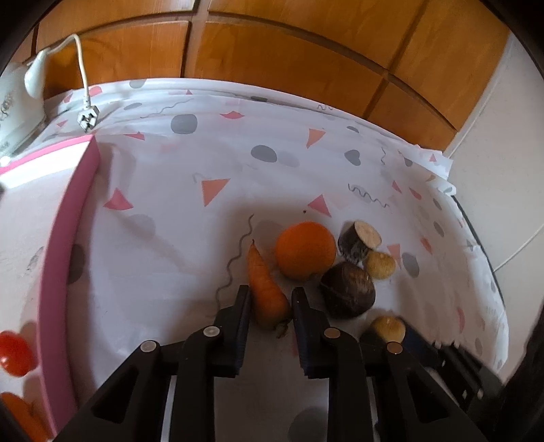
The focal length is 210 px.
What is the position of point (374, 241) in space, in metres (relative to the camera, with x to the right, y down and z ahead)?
(0.089, 0.004, 0.162)

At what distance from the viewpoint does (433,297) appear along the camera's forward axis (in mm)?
173

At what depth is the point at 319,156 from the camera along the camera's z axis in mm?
253

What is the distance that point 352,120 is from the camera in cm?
36.9

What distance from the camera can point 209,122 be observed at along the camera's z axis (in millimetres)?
205

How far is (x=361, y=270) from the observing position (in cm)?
14.0

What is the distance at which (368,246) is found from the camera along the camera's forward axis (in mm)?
155

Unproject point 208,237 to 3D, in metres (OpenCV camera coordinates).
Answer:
(-0.043, 0.000, 0.143)

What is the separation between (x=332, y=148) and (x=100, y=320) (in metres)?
0.31

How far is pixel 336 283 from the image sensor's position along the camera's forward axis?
0.13 m

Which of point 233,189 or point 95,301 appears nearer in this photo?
point 95,301

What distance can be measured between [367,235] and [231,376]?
147 millimetres

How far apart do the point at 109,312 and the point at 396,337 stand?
7.29 inches

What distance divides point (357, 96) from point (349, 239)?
370 millimetres

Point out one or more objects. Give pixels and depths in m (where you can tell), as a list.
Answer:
- pink-rimmed tray [56, 245]
- glossy red fruit [15, 354]
- tablecloth [177, 211]: 0.147 m
- carrot [266, 291]: 0.115 m
- small tan ball [380, 264]: 0.154 m

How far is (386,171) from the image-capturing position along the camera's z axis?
29.5 centimetres

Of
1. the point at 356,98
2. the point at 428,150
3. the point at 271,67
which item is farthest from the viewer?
the point at 428,150

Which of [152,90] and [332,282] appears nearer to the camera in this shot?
[332,282]
